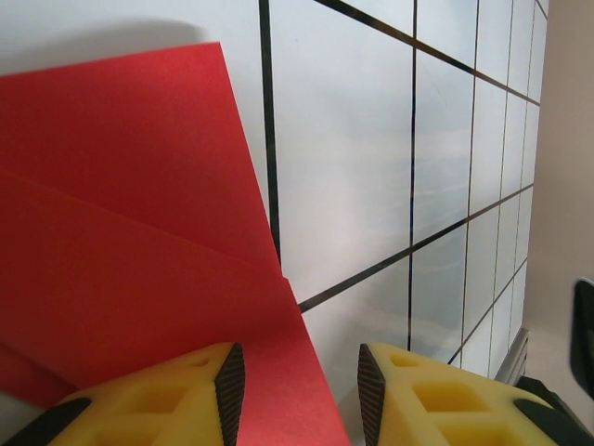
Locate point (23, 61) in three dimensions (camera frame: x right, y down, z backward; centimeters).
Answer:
(-4.5, -2.7, -6.0)

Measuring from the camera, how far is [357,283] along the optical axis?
15.1cm

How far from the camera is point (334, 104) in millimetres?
127

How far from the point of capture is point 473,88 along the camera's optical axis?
247 mm

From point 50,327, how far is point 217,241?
0.120 feet

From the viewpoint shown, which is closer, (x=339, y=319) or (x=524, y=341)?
(x=339, y=319)

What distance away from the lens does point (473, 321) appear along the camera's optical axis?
0.305 metres

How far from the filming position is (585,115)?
0.489 m

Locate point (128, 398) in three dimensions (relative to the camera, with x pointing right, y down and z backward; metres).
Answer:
(-0.030, 0.031, -0.066)

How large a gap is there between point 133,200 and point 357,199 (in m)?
0.092

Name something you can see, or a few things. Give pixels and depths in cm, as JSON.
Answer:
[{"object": "paper", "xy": [140, 233], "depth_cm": 7.4}]

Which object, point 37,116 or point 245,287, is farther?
point 245,287

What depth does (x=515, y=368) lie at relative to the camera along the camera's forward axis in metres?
0.500

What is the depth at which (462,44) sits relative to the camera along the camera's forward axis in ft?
0.725

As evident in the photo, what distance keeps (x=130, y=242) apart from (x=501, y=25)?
0.331m

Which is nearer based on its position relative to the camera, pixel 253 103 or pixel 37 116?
pixel 37 116

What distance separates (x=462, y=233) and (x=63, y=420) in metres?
0.254

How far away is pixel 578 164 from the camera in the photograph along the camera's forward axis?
0.500m
